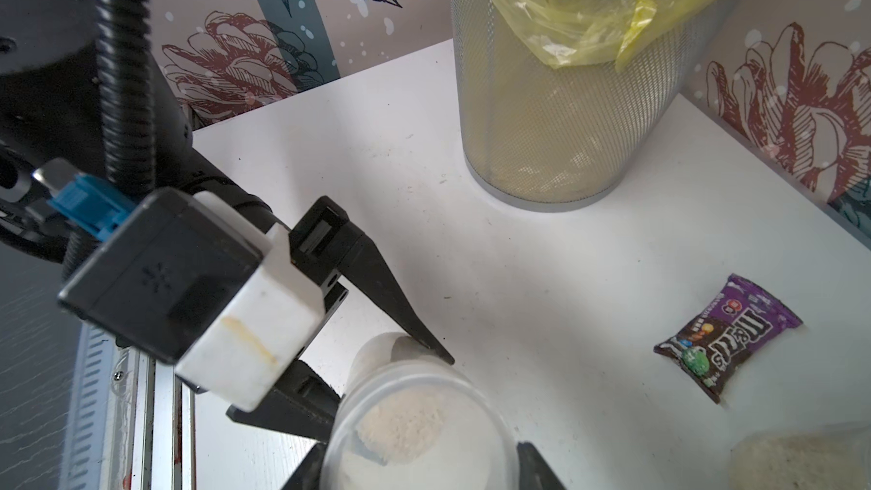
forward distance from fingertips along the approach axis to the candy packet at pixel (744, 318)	0.191 metres
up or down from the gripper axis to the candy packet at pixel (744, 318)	down
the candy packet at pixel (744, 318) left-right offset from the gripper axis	0.294 metres to the right
